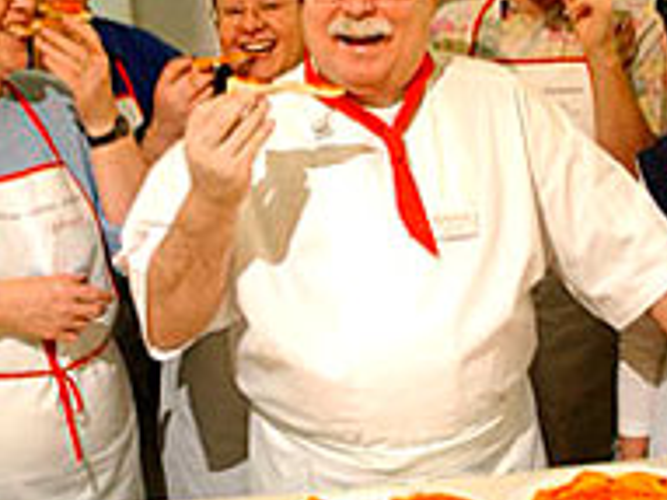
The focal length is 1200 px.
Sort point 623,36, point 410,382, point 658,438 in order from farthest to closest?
point 623,36 > point 658,438 > point 410,382

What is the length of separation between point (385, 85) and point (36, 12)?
2.20ft

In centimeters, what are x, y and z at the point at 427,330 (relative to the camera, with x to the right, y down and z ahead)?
(16, 14, 206)

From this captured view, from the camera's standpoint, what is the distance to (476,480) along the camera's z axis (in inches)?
74.7

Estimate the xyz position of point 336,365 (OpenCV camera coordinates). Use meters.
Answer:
(0.01, 0.20, 2.06)

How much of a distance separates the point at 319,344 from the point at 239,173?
0.36m

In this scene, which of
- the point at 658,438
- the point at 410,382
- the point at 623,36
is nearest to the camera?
the point at 410,382

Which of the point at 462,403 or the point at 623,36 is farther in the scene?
the point at 623,36

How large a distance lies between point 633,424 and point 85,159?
1250 mm

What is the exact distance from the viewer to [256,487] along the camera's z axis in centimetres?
228

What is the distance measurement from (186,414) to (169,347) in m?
0.53

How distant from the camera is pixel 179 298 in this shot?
2064 millimetres

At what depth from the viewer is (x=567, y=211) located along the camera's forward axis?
7.32ft

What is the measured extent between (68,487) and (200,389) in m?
0.43

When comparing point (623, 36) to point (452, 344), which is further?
point (623, 36)

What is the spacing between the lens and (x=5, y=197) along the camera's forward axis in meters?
2.21

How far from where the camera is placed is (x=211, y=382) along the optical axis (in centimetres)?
259

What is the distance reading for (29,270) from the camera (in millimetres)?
2231

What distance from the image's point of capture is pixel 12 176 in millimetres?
2226

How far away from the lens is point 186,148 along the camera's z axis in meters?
1.90

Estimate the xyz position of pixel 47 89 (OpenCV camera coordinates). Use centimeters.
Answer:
(-57, -32, 244)

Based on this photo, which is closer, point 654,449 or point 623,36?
point 654,449

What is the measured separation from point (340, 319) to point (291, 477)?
0.31 meters
